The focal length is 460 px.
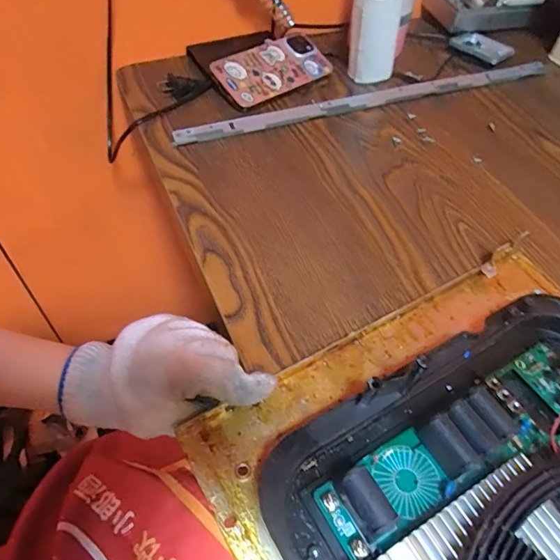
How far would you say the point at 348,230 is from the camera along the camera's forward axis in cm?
42.7

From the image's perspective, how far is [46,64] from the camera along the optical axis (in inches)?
21.06

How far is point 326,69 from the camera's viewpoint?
558 mm

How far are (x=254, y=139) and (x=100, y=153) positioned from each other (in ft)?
1.121

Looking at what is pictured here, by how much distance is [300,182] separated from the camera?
0.456m

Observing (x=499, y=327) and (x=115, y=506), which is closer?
(x=499, y=327)

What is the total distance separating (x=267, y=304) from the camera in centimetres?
37.6

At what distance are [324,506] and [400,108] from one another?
44.0cm

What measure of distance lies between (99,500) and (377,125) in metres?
0.468

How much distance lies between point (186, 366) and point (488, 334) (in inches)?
8.51

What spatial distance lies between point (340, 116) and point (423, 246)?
0.636 ft

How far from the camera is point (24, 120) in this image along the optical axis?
0.641 m

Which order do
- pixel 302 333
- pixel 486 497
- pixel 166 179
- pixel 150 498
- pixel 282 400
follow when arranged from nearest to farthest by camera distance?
pixel 486 497 < pixel 282 400 < pixel 302 333 < pixel 150 498 < pixel 166 179

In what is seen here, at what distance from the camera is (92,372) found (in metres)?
0.326

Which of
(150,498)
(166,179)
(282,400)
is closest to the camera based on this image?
(282,400)

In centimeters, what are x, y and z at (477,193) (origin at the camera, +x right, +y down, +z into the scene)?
(19.5, -8.6, 45.7)

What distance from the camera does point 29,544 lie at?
0.421 m

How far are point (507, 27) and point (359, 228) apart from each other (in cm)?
42.7

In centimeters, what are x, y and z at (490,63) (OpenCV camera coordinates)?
(26.4, -27.2, 58.3)

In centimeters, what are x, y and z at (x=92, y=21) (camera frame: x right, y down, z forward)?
(-20.0, -27.7, 49.5)

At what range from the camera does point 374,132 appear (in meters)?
0.508

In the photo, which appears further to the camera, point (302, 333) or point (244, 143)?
point (244, 143)

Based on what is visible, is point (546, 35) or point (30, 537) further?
point (546, 35)
